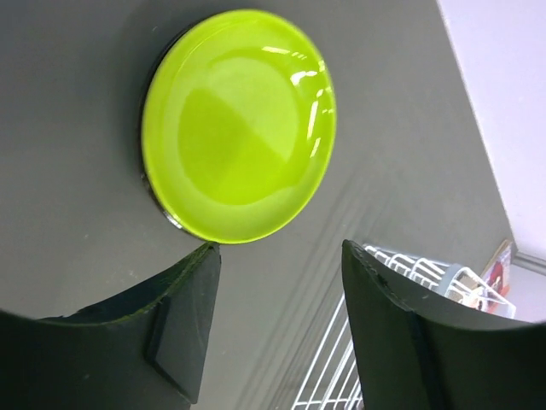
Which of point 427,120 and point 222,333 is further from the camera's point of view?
point 427,120

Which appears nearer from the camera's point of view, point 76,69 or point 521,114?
point 76,69

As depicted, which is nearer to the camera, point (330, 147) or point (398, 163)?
point (330, 147)

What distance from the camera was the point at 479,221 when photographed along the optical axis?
0.63 m

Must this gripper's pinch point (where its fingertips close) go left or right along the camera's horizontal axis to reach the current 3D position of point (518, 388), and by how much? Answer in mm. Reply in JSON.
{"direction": "right", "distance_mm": 29}

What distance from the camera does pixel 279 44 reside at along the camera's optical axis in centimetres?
21.9

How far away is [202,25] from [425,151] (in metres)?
0.34

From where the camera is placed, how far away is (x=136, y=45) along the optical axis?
0.19 meters

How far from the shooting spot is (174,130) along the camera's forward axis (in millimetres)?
198

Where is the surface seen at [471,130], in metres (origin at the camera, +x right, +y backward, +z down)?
(0.294, -0.501, -0.114)

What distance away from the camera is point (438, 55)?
39.2 centimetres

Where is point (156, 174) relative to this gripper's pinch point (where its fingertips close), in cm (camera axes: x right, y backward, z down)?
(-7.1, -4.2, -3.7)

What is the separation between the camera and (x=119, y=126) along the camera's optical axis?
0.20 metres

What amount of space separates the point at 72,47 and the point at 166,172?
8.1 centimetres

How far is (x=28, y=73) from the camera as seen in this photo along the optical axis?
0.17 meters

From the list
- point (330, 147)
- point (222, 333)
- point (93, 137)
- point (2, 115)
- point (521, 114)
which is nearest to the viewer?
point (2, 115)

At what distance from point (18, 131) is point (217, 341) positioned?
217 mm

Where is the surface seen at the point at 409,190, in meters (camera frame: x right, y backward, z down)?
(0.172, -0.432, -0.019)

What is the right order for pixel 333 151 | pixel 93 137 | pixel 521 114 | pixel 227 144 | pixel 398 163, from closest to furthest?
1. pixel 93 137
2. pixel 227 144
3. pixel 333 151
4. pixel 398 163
5. pixel 521 114

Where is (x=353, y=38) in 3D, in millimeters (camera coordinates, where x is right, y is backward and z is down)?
(68, -297, -150)

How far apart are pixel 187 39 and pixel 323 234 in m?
0.23

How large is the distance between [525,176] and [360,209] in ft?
1.28

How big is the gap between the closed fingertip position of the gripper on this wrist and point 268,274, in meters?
0.17

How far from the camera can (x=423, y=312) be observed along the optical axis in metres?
0.07

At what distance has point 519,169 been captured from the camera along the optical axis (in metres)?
0.56

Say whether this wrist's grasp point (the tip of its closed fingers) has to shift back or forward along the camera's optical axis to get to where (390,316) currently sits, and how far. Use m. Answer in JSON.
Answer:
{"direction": "back", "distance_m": 0.071}
